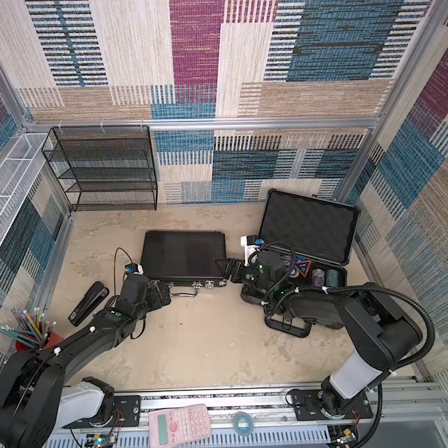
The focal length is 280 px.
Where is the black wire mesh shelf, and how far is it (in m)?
(99, 167), 1.118 m
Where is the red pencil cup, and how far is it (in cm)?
(27, 324), 77.1 cm
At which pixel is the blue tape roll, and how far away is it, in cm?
(238, 416), 73.1 cm
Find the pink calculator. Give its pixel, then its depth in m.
(174, 428), 0.712 m
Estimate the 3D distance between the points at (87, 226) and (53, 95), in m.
0.50
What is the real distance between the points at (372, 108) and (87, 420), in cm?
124.2
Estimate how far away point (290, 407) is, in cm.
76.0
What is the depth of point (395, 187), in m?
0.92
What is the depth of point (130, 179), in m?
1.16
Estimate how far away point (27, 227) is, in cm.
97.6
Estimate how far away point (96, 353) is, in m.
0.55
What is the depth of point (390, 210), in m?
0.95
